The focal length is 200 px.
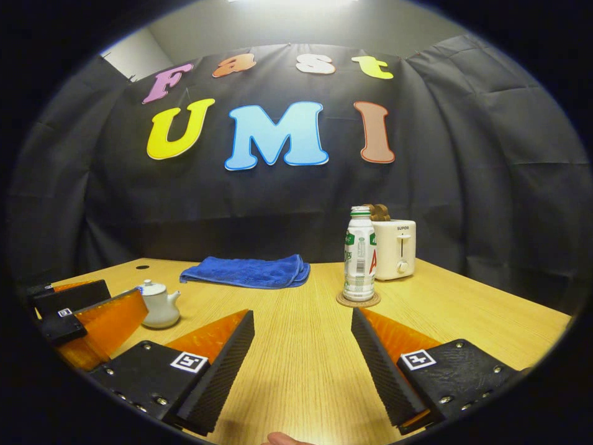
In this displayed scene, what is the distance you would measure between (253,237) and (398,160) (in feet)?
2.18

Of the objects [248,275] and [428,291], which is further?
[248,275]

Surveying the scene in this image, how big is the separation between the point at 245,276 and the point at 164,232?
0.47 meters

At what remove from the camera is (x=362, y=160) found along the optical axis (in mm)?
681

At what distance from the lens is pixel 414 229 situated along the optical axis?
0.44 metres

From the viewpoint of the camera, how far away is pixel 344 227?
69.4 centimetres

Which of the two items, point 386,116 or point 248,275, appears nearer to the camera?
point 248,275

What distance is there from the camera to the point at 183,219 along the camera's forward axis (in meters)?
0.68

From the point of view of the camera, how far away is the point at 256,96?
0.65 meters

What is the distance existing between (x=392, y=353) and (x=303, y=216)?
0.62 metres

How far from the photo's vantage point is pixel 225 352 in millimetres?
79

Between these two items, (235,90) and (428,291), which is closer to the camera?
(428,291)

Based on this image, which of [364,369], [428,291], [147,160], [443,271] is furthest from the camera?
[147,160]

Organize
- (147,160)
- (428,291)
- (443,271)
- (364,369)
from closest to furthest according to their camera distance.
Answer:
(364,369), (428,291), (443,271), (147,160)

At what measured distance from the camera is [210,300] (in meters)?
0.36

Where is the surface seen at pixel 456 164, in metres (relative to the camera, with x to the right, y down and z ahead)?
(0.731, -0.312, 0.652)

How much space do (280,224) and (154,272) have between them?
478mm

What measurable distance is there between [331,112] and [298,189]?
0.38 m

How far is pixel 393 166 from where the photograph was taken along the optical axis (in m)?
0.69

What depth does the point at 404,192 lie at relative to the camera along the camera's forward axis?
2.297 feet

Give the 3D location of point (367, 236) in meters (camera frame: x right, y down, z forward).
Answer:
(0.125, 0.028, 0.334)

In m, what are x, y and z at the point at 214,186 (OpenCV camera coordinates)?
(-0.299, -0.149, 0.669)

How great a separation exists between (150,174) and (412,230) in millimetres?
959
